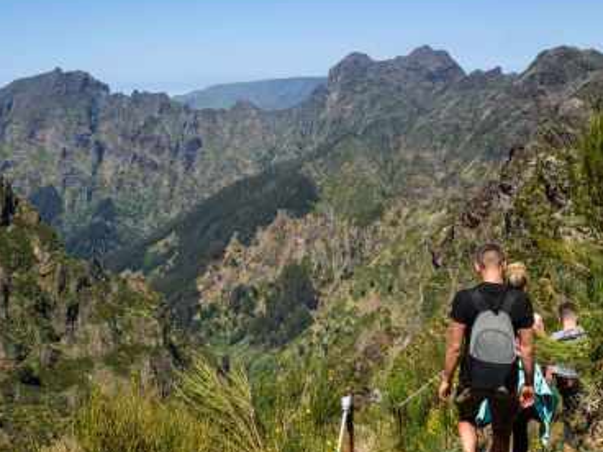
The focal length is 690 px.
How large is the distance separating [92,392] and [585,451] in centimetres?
482

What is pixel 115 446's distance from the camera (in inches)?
141

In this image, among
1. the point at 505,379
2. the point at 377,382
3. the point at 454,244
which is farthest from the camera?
the point at 454,244

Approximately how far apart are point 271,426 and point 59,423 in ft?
4.70

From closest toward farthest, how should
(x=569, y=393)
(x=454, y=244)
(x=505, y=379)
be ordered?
(x=505, y=379) → (x=569, y=393) → (x=454, y=244)

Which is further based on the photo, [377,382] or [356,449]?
[377,382]

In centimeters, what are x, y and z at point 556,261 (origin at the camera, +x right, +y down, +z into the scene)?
(380, 53, 1002)

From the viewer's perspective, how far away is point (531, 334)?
6033 millimetres

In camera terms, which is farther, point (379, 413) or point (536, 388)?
point (379, 413)

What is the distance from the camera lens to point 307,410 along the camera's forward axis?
5.49 meters

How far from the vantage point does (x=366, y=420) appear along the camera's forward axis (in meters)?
10.0

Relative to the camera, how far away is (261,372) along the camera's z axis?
6131mm

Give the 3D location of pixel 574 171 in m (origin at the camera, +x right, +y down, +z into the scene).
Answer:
(3.38, -0.68, 8.31)

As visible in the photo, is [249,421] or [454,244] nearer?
[249,421]

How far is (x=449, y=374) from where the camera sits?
6.12 metres

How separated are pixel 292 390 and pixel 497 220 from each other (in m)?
58.8

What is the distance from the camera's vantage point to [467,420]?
20.8ft

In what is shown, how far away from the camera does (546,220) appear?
14.3 m

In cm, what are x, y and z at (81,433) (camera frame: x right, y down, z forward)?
(-114, 108, 369)

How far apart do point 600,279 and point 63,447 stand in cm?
608

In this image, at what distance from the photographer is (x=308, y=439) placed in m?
5.01

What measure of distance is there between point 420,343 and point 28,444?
31.7ft

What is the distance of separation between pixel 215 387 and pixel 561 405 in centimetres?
469
